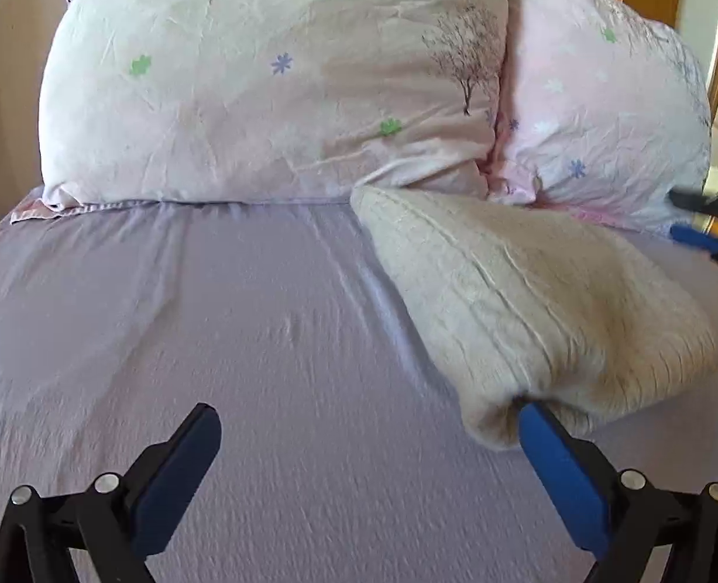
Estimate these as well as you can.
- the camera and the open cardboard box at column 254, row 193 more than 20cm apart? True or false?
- I don't see any open cardboard box in this image.
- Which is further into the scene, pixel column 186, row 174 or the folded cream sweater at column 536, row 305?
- Pixel column 186, row 174.
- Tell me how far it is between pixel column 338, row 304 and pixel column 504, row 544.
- Roughly 17.3cm.
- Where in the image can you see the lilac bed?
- column 197, row 334
